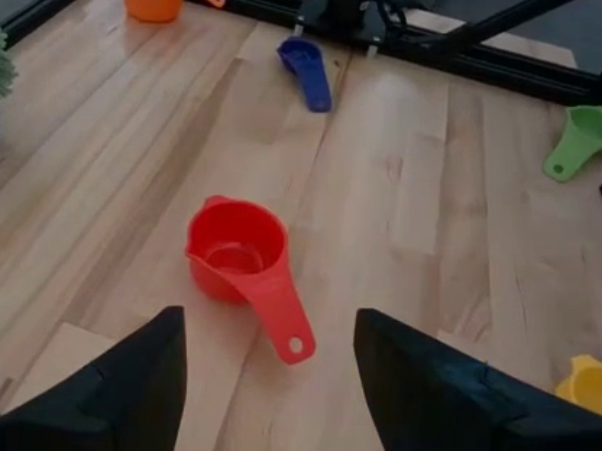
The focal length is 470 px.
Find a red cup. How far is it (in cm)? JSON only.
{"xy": [238, 234], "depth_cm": 39.9}
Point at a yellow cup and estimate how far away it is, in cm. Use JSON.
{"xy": [601, 389], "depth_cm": 34.0}
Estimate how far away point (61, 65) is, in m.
0.551
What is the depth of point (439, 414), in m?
0.072
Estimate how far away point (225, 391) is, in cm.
33.0
